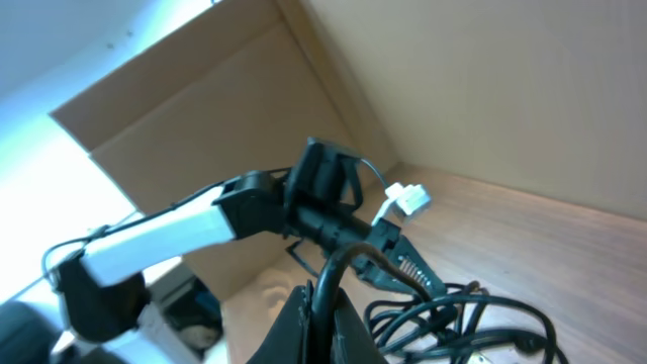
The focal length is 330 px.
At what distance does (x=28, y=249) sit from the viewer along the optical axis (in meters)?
2.13

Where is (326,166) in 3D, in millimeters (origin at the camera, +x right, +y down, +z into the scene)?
(7, -18, 389)

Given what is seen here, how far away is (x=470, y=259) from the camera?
671 mm

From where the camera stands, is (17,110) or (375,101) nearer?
(375,101)

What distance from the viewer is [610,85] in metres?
0.46

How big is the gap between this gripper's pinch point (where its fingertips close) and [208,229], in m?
0.32

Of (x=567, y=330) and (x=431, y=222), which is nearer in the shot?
(x=567, y=330)

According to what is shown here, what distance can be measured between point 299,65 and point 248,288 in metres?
0.74

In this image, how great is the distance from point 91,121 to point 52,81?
2.837 feet

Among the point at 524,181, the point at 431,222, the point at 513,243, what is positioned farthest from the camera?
the point at 431,222

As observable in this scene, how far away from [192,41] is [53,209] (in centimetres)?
192.0

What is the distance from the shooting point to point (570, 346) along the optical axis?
454 mm

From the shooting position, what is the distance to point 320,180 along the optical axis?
39.4 centimetres

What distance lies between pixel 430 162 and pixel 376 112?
0.25 meters

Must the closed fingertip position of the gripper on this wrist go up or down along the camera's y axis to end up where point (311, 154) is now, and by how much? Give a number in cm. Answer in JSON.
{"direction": "up", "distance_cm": 6.7}

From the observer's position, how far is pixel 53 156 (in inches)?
81.36

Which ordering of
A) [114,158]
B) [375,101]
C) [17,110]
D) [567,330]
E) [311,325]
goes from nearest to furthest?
[311,325], [567,330], [114,158], [375,101], [17,110]

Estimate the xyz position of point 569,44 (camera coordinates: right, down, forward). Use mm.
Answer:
(358, -196, 465)

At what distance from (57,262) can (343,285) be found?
59.7 centimetres

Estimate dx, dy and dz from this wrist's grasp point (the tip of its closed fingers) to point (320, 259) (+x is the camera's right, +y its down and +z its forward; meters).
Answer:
(0.003, 0.196, 0.875)

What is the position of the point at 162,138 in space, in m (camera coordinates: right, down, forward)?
(-0.466, -0.128, 0.964)

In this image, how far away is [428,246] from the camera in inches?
30.25

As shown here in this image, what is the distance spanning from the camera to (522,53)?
53.5cm

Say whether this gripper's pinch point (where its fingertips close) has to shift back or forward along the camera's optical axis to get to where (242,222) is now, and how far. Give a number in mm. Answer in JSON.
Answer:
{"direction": "forward", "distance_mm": 292}

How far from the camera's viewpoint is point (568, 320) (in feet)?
1.58

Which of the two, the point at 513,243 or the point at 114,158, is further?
the point at 114,158

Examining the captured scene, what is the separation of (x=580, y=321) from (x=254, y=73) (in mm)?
956
